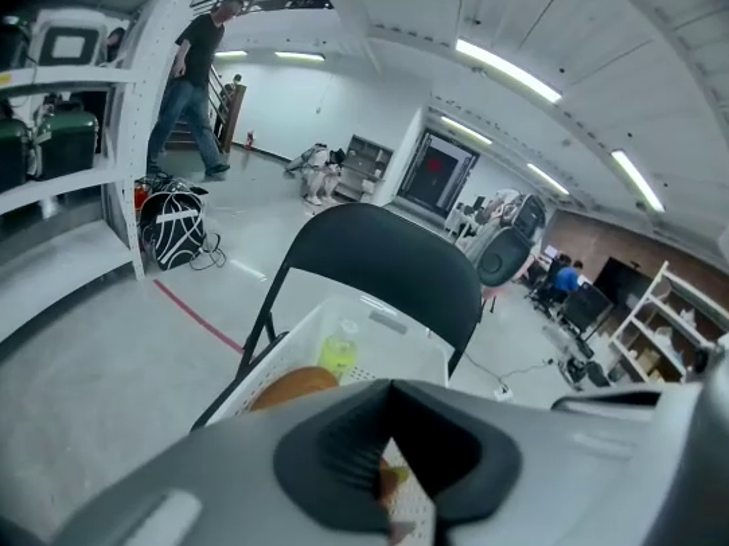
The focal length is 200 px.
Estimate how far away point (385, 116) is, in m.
3.212
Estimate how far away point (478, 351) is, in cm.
150.0
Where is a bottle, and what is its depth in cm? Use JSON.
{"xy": [340, 347], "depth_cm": 32.0}
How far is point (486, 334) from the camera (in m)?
1.783
